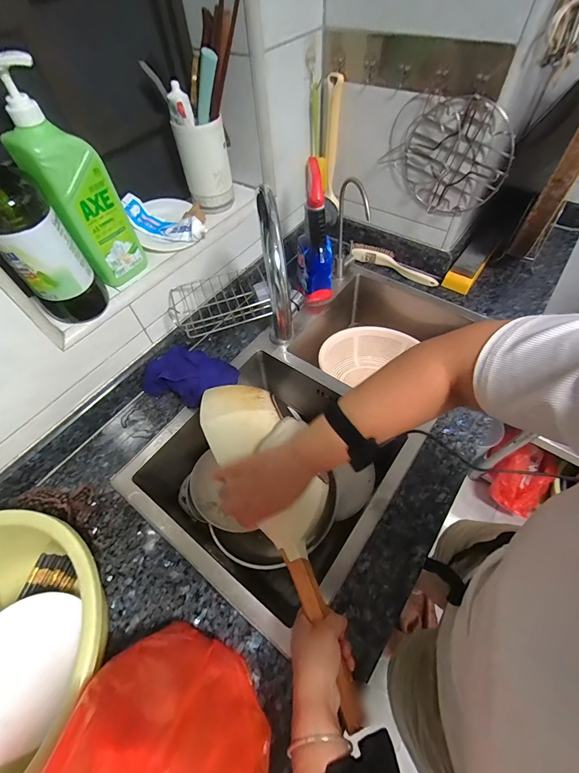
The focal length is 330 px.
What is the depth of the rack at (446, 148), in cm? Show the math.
Edges: (380, 158), (513, 158)
Actual size ≈ 26.6 cm
Apparent size = 513 - 380 = 133 px
Distance from the camera = focal length * actual size / apparent size = 330 * 26.6 / 133 = 66.0 cm
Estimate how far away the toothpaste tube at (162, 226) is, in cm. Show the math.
Edges: (122, 206), (206, 231)
Actual size ≈ 17.0 cm
Apparent size = sqrt((206 - 122)^2 + (231 - 206)^2) = 88 px
Distance from the camera = focal length * actual size / apparent size = 330 * 17.0 / 88 = 63.8 cm
